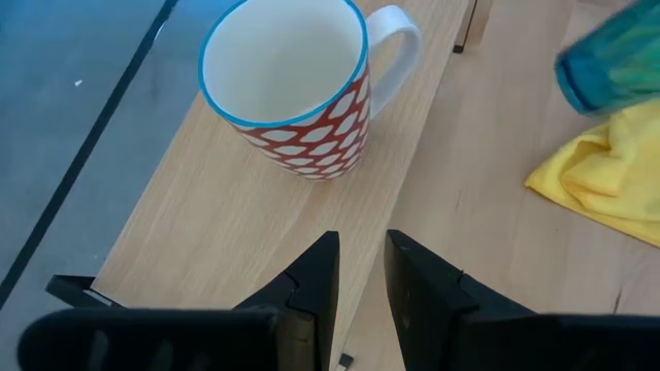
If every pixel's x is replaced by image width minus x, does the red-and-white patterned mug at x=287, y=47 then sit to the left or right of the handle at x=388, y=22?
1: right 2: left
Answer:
1
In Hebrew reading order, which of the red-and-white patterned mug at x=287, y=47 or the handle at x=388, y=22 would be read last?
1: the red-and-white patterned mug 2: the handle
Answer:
1
